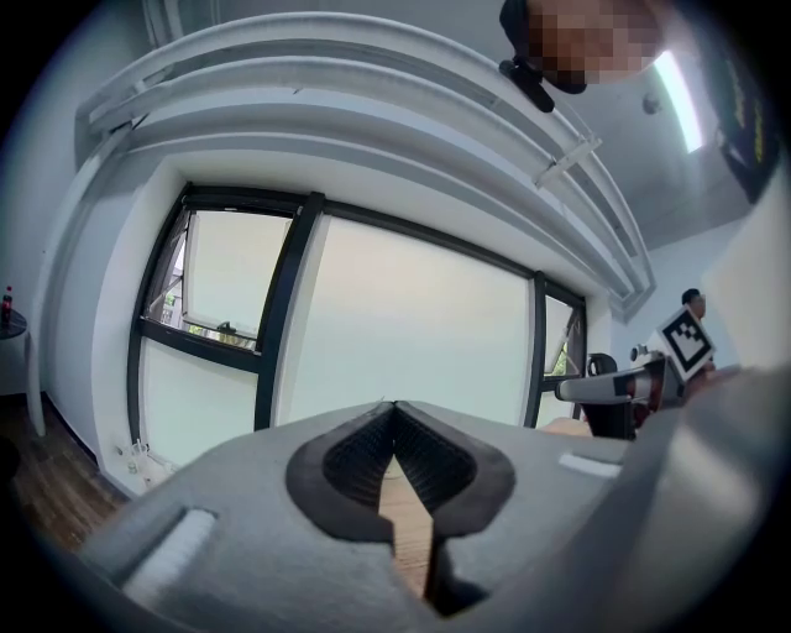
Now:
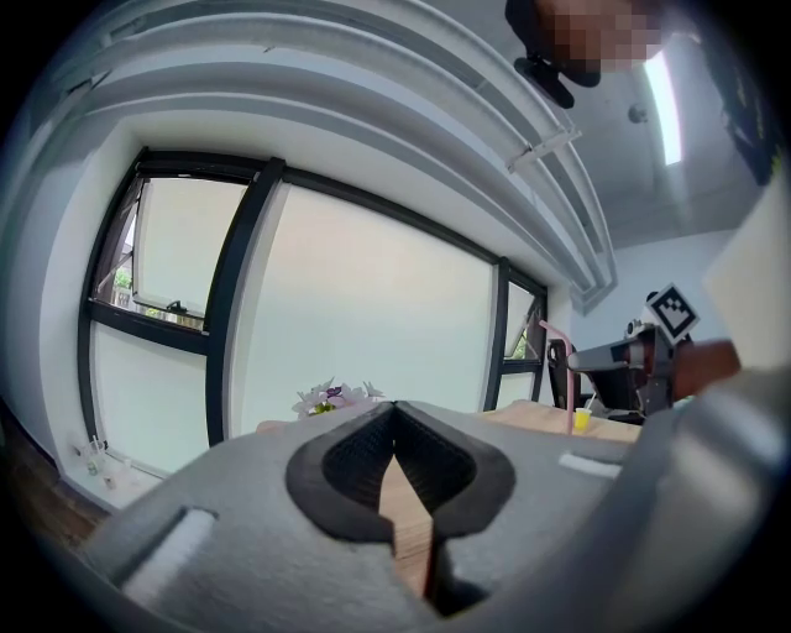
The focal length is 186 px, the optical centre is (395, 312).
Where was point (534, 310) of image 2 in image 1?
[573, 323]
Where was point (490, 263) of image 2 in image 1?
[525, 278]
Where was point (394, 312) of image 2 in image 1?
[434, 332]
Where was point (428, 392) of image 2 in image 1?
[467, 411]
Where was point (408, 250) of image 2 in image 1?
[444, 271]
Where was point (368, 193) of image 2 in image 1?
[404, 220]
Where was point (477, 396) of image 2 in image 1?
[517, 413]
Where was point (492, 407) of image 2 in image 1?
[532, 425]
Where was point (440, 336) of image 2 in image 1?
[479, 355]
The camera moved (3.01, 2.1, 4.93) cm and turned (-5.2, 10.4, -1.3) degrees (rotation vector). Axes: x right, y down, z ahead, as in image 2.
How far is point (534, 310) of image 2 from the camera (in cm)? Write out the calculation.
Match in image 1: (573, 323)
Lens distortion: too large to triangulate
Depth by eye ≈ 181.6 cm
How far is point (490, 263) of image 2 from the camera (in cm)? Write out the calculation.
Match in image 1: (525, 278)
Lens distortion: too large to triangulate
Depth by eye ≈ 140.4 cm
